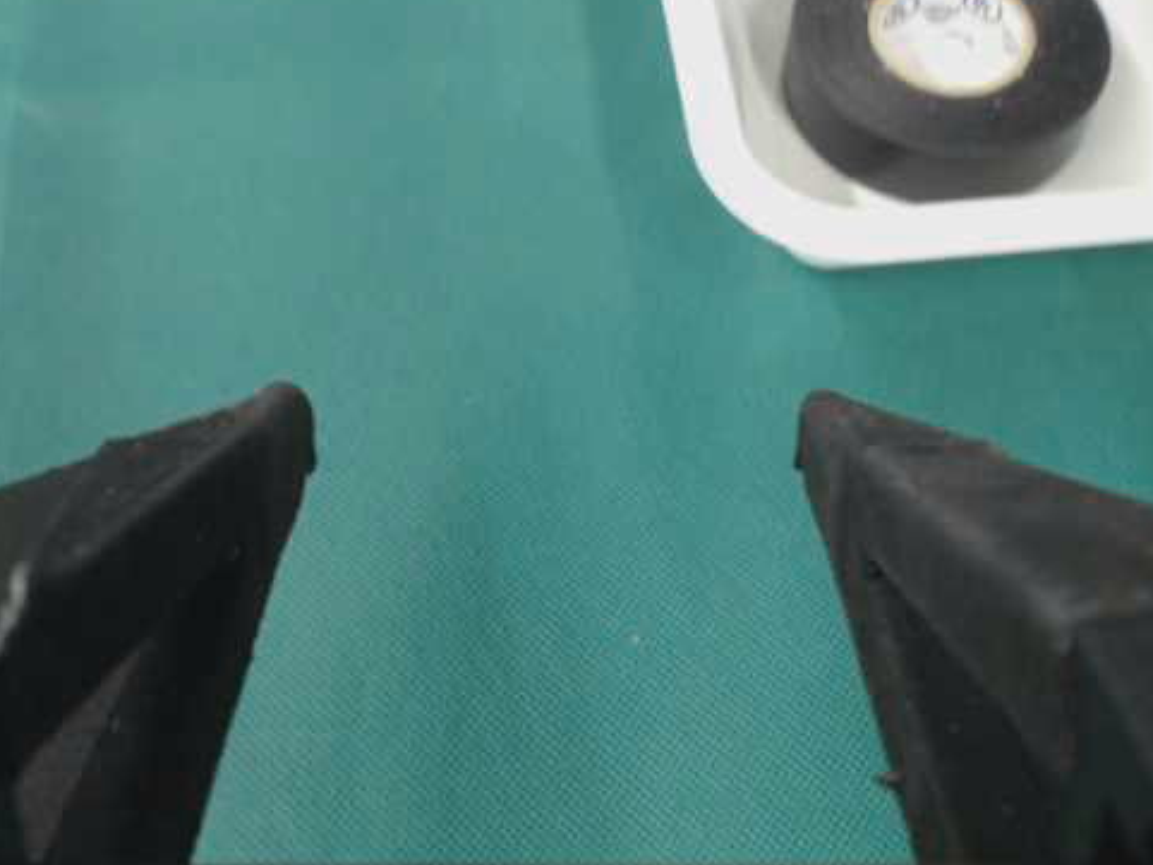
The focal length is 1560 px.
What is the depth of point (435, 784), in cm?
27.4
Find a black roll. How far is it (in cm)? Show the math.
Position in the image: (945, 51)
Opposite edges: (787, 59), (1108, 59)
Span in pixels = 1108 - 787 = 321 px
Physical span: about 6.9 cm
Depth = focal length * physical span / span in pixels = 1560 * 6.9 / 321 = 33.5 cm
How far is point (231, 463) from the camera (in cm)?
12.8
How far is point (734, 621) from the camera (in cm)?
29.1
